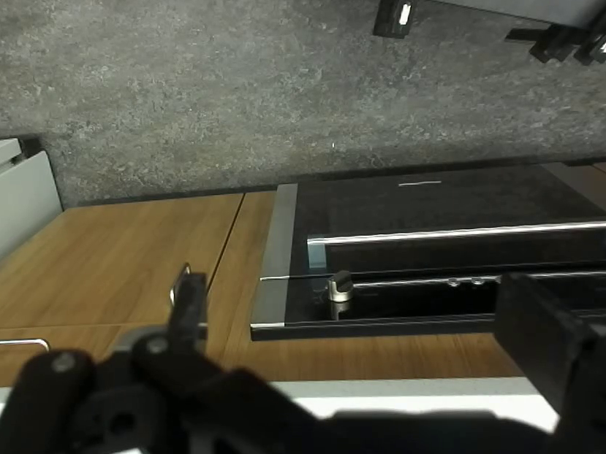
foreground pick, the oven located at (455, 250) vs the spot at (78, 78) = The oven located at (455, 250)
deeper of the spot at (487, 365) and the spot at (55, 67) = The spot at (55, 67)
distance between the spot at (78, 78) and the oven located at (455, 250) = 41.8 inches
